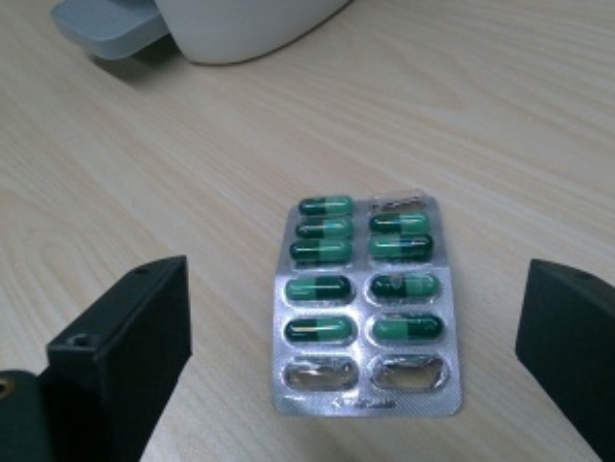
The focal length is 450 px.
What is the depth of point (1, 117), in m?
0.250
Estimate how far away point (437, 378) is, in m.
0.133
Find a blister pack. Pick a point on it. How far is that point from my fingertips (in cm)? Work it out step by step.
Where the fingertips would meet: at (345, 274), depth ≈ 11.2 cm
Blister pack: at (363, 349), depth ≈ 13.8 cm
Forward = object depth − fingertip depth = 13.8 − 11.2 = 2.6 cm
Right of the fingertips ≈ 0.8 cm
Down from the fingertips ≈ 2.4 cm
Straight-line distance = √(forward² + right² + down²) = √(2.6² + 0.8² + 2.4²) = 3.6 cm
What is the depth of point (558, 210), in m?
0.161
